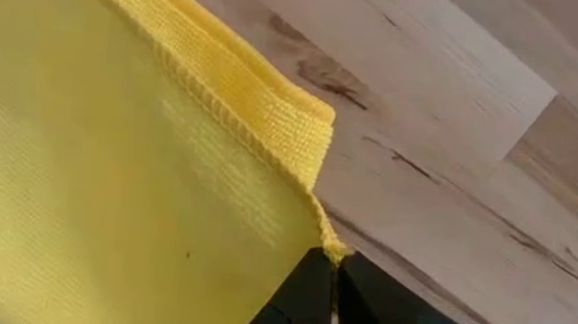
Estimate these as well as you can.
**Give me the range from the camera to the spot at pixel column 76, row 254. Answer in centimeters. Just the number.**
17.3

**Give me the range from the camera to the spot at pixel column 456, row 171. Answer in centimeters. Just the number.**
17.8

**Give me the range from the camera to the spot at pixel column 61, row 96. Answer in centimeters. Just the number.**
17.1

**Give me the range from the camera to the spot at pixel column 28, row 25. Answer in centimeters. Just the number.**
16.9

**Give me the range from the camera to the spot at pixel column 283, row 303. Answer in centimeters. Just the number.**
7.4

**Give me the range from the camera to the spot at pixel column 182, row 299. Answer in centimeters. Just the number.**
17.1

